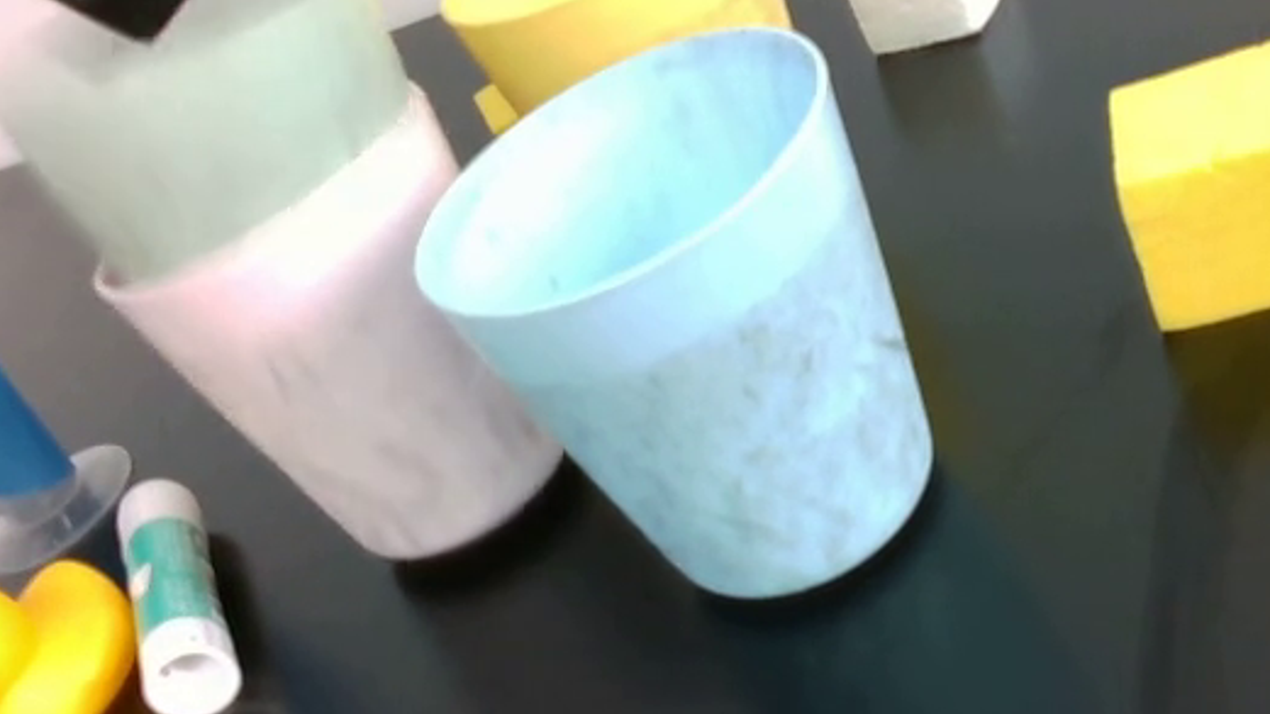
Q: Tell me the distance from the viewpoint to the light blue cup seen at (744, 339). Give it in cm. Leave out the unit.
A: 21.5
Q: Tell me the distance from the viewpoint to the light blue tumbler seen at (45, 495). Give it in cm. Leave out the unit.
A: 40.6
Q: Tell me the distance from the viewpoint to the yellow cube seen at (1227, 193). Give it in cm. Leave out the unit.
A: 24.0
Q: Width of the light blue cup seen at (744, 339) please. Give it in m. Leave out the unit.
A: 0.063
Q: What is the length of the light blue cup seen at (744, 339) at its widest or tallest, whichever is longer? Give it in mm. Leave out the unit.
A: 94
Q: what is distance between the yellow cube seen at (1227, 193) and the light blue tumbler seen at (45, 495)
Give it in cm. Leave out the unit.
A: 31.9
